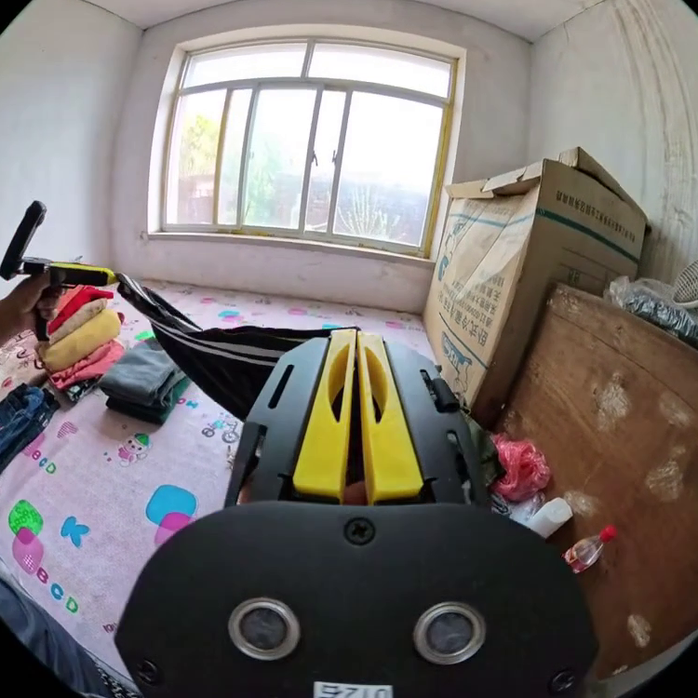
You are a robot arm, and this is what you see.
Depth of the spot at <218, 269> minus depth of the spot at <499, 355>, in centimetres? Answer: 135.6 centimetres
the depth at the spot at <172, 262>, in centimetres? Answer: 235.6 centimetres
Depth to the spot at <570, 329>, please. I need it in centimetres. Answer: 71.3 centimetres
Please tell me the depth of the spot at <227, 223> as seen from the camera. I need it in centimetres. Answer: 239.7 centimetres
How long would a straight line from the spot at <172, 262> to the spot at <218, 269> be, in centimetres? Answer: 60.1 centimetres
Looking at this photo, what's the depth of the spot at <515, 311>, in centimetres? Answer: 91.8 centimetres
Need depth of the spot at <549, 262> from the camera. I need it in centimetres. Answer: 79.9 centimetres
